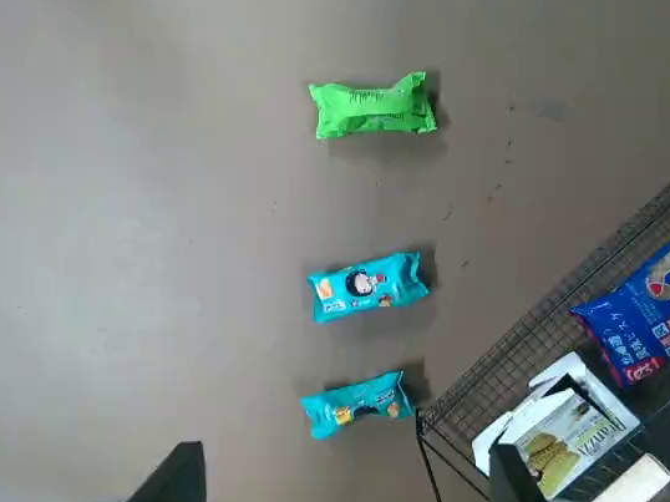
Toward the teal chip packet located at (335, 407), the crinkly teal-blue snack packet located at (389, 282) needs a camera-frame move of 5.8 cm to the left, 13.8 cm down and 2.0 cm forward.
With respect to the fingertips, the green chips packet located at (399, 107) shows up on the right side of the frame.
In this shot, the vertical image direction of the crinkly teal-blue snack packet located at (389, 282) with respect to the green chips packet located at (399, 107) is down.
